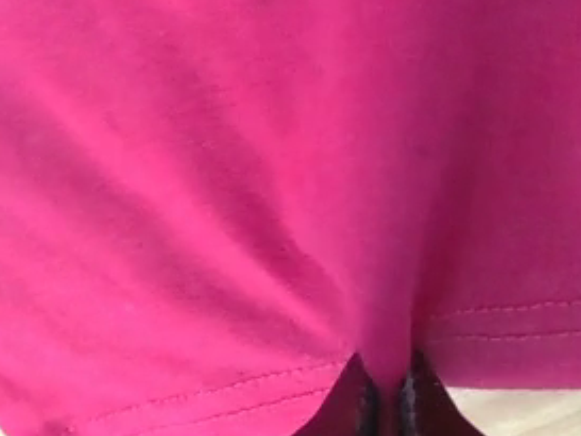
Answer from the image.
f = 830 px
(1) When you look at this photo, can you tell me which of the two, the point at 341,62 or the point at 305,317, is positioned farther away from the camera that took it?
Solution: The point at 305,317
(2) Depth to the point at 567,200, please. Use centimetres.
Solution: 12.1cm
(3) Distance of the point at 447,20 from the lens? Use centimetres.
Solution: 10.9cm
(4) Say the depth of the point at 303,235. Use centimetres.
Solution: 13.6cm
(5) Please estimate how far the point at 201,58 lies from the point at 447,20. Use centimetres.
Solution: 3.7cm
